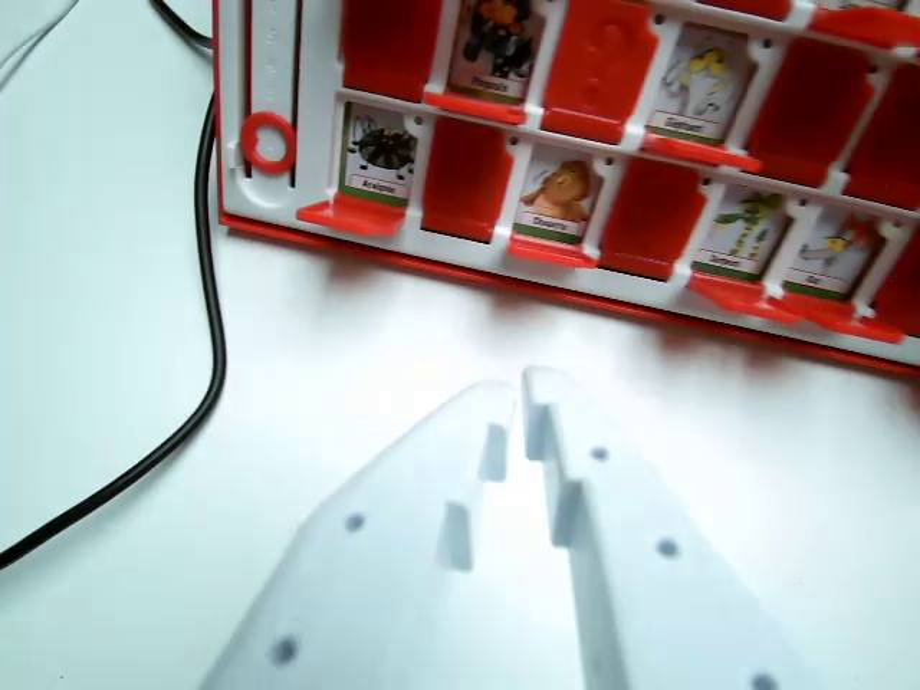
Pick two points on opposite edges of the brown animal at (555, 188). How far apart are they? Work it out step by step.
True size ≈ 1.6 cm
Endpoints: (554, 217), (557, 168)
Size in the image = √((557 − 554)² + (217 − 168)²) = 49 px
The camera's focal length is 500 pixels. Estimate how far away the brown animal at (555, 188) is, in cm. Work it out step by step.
Depth = focal length × true size ÷ size in the image = 500 × 1.6 ÷ 49 = 16.3 cm
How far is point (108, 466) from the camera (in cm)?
16.1
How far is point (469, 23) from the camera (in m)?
0.148
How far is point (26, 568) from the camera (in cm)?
15.0
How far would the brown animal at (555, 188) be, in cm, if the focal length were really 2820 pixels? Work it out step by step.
Depth = focal length × true size ÷ size in the image = 2820 × 1.6 ÷ 49 = 92.1 cm
